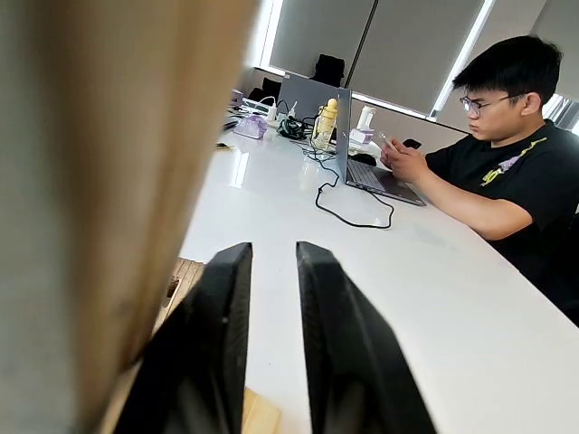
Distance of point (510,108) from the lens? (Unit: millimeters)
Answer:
Estimated at 720 mm.
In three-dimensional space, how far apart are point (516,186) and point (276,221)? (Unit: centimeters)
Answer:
That's roughly 65.1 cm.
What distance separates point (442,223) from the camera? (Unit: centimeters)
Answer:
It's roughly 66.1 cm from the lens.
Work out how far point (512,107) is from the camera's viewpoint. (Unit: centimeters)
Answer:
Approximately 71.7 cm.
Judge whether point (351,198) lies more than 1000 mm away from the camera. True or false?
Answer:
false
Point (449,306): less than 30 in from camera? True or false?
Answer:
true
